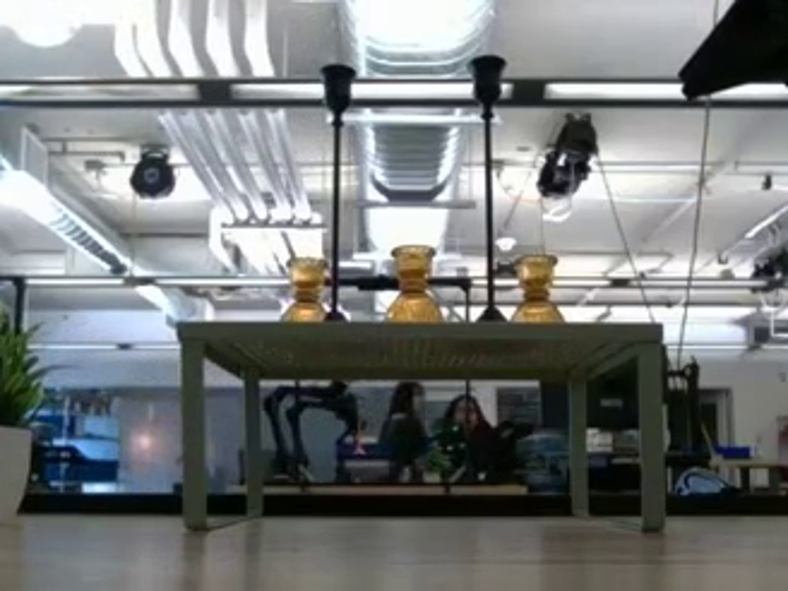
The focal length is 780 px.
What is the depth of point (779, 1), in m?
0.493
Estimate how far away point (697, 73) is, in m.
0.536
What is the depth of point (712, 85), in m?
0.556
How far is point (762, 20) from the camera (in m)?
0.514
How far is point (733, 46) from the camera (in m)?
0.521
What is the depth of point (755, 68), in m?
0.549
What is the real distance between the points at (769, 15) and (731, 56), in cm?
3.2
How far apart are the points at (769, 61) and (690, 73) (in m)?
0.060
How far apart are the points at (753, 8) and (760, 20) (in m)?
0.010
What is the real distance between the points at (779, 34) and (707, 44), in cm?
4.5
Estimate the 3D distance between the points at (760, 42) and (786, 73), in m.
0.063
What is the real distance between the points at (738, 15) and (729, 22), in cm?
0.7
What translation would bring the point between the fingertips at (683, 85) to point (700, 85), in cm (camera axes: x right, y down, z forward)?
1.4, -0.2, 0.4
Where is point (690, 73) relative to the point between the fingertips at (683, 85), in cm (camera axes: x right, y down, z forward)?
-0.1, -0.2, -1.6
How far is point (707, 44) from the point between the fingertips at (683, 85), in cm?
3.1
